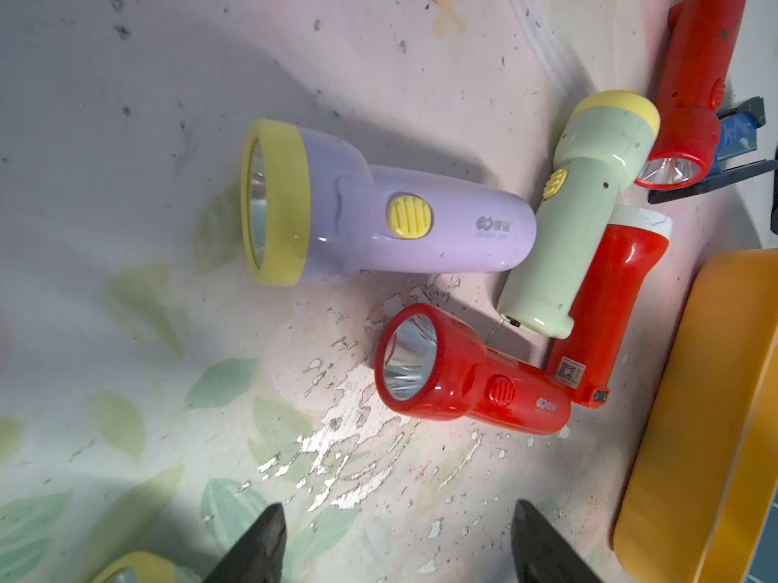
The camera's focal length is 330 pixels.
Wrist-cam up/down from the gripper's centerline toward the lilac flashlight located at [397, 226] = up
TCP centering move for the logo-marked red flashlight located at [474, 379] (centimetres; positive means right and up) = (3.1, 0.7)
the white-capped red flashlight located at [608, 308] left or right of hand = right
